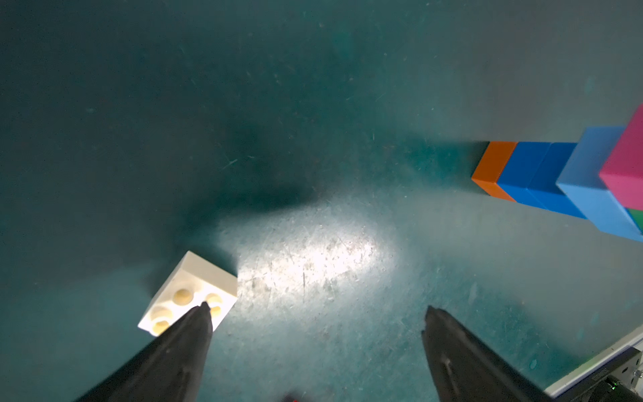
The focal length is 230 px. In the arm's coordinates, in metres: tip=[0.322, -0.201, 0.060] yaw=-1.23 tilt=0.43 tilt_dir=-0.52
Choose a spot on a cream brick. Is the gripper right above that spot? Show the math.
Cream brick: pixel (195, 289)
Spot straight below the gripper: (293, 266)
Gap right in the picture: about -0.050 m
Gap up in the picture: about 0.008 m, after correcting for the viewing angle (in raw pixels, the point is below the landing spot)
Picture right, in the arm's axes = (cos(yaw), sin(yaw)) = (cos(-1.23), sin(-1.23)) = (0.334, -0.942)
Picture up, in the arm's axes = (-sin(yaw), cos(yaw)) = (0.942, 0.334)
Move = gap right * picture right + gap up * picture up = -0.050 * (0.334, -0.942) + 0.008 * (0.942, 0.334) = (-0.009, 0.050) m
Goal = tip + move = (0.322, -0.201) + (-0.009, 0.050) = (0.313, -0.151) m
Length of the move = sqrt((-0.009)^2 + 0.050^2) = 0.051 m
Lined up (within 0.02 m)? 0.051 >= 0.02, so no
